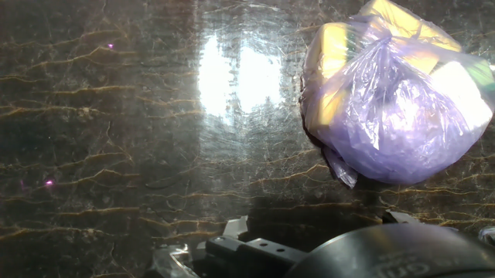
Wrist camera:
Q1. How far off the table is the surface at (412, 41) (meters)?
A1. 0.106 metres

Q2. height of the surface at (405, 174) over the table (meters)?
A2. 0.108 metres

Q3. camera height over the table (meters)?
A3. 0.423 metres

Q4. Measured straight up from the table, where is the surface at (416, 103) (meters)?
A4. 0.124 metres

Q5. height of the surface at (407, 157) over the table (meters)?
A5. 0.119 metres

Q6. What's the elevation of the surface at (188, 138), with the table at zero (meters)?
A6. 0.000 metres

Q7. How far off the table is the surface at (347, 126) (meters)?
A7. 0.108 metres

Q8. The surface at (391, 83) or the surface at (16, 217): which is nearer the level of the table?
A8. the surface at (16, 217)

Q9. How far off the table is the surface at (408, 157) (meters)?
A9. 0.119 metres

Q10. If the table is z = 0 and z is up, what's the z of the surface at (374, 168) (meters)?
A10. 0.101 metres

